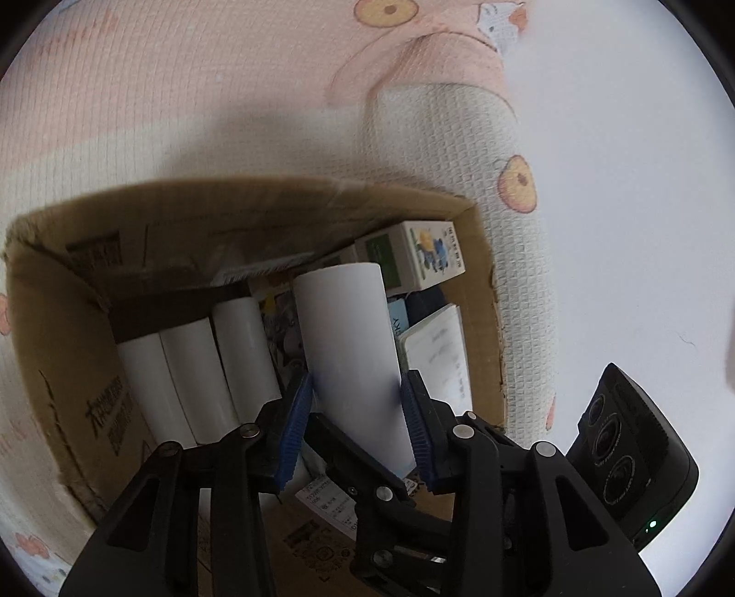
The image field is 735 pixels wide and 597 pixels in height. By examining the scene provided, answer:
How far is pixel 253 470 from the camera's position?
0.211ft

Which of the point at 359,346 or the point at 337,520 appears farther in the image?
the point at 337,520

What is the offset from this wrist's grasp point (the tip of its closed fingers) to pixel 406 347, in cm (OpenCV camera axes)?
(3.0, -0.6, 6.0)

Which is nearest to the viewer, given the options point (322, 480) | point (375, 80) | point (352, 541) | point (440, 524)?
point (440, 524)

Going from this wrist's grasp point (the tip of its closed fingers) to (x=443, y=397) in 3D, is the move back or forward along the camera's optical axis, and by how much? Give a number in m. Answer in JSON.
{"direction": "forward", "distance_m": 0.090}

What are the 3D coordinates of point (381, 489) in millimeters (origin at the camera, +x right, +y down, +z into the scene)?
(7, 65, 85)

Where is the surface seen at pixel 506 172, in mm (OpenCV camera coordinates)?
(128, -118, 206)

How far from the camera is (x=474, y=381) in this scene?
255 millimetres

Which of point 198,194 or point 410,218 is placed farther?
point 410,218

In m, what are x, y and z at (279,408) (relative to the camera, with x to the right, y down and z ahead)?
(-0.030, 0.036, 0.093)

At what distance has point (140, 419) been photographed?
13.7cm

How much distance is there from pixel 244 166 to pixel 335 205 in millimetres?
199

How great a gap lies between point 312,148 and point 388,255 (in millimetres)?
206

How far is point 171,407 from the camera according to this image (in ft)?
0.52

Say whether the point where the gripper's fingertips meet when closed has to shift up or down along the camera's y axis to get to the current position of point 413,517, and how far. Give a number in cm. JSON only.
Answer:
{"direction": "down", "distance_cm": 3.7}

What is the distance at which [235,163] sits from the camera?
24.2 centimetres

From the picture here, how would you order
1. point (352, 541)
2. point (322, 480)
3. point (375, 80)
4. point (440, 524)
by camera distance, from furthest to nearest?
point (375, 80)
point (322, 480)
point (352, 541)
point (440, 524)

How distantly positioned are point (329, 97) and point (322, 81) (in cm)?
2.4

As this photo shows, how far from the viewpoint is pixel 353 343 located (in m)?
0.12

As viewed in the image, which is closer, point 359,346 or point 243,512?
point 243,512

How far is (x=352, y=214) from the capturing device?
139mm

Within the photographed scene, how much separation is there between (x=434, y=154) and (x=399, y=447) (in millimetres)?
246

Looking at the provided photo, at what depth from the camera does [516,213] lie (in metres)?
0.21

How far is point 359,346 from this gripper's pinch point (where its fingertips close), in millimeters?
23

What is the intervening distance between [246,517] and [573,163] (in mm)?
393

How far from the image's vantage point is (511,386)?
0.24m

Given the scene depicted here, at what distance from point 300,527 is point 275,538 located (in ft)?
0.07
